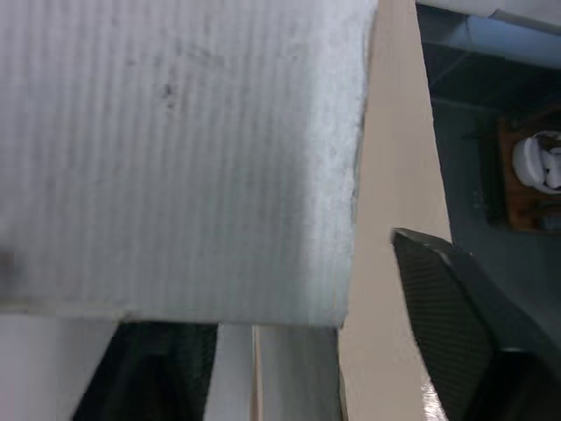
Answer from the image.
(1) i need the depth for the spot at [49, 302]
[A] 0.09 meters
[B] 0.14 meters
[C] 0.05 meters
Solution: [C]
(2) Could you estimate how far the spot at [220, 213] is from the camera?
[A] 0.05 meters
[B] 0.03 meters
Solution: [A]
(3) Check whether the distance from the camera to the spot at [184, 346] is below 0.041 meters.
[A] No
[B] Yes
Solution: [A]
(4) The spot at [46, 24] vs the spot at [417, 286]: is the first one farther from the camera?
[A] Yes
[B] No
Solution: [B]
